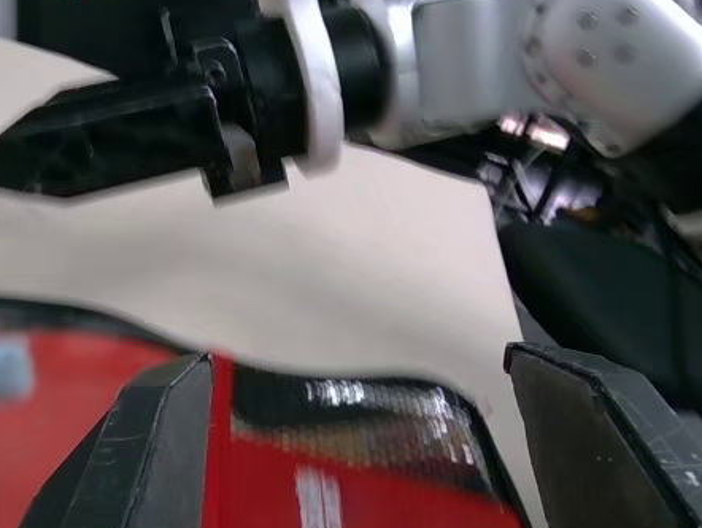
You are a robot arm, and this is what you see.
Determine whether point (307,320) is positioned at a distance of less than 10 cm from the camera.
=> no
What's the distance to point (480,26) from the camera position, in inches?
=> roughly 8.7 in
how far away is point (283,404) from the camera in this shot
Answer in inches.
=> roughly 9.0 in
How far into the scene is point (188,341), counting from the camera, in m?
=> roughly 0.256 m
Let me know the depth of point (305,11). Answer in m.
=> roughly 0.200 m
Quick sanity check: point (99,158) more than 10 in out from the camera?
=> no
